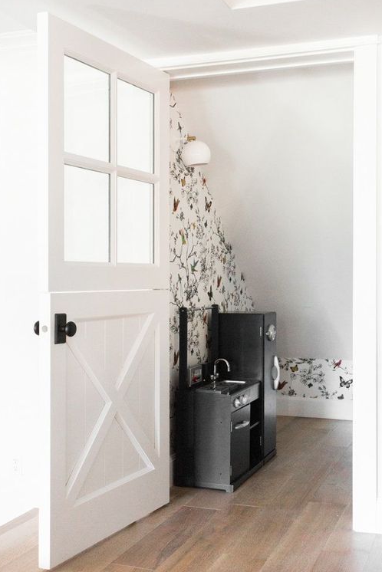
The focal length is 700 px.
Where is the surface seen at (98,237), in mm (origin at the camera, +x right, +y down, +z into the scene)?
(-393, -207, 2998)

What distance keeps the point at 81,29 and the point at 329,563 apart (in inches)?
95.7

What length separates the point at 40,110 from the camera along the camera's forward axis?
2.70 meters

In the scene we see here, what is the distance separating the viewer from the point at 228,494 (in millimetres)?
3780

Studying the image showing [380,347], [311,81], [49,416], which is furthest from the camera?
[311,81]

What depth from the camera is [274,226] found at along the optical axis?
4.99 metres

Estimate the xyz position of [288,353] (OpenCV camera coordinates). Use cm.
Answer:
(84, 58, 601)

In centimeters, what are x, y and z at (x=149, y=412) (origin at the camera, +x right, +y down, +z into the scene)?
(-20, 61, 340)

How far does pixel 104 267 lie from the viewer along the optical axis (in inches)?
119

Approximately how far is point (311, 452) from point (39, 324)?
2614 millimetres

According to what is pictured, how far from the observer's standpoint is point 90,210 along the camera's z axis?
2945 millimetres

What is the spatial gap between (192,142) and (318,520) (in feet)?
7.07

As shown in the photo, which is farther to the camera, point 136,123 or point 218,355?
point 218,355

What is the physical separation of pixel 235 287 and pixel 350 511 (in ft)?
7.50

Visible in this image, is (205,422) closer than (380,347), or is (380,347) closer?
(380,347)

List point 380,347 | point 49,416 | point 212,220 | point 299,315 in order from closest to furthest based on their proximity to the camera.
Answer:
1. point 49,416
2. point 380,347
3. point 212,220
4. point 299,315

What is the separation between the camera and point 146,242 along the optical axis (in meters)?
3.38

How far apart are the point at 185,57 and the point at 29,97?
791 mm

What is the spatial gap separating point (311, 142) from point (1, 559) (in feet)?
9.34

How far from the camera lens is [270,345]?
459 centimetres

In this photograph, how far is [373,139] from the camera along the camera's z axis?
3143mm

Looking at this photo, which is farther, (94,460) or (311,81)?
(311,81)

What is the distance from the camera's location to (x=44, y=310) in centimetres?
269
